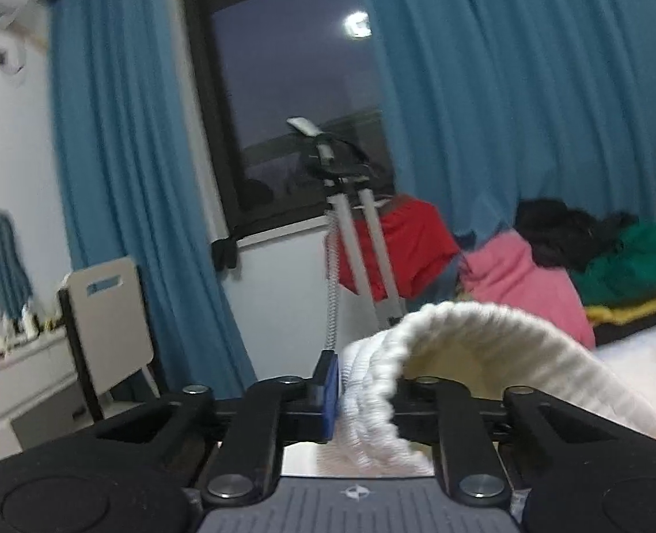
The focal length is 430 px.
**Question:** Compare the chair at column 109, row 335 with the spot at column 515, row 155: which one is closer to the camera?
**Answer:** chair at column 109, row 335

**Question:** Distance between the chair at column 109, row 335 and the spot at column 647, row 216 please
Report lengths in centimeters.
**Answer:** 202.3

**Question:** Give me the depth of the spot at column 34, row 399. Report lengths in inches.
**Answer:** 44.3

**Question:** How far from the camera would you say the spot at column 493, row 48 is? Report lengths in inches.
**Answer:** 54.9

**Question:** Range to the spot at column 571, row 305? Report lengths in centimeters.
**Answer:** 106.3

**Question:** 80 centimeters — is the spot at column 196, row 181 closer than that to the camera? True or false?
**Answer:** False

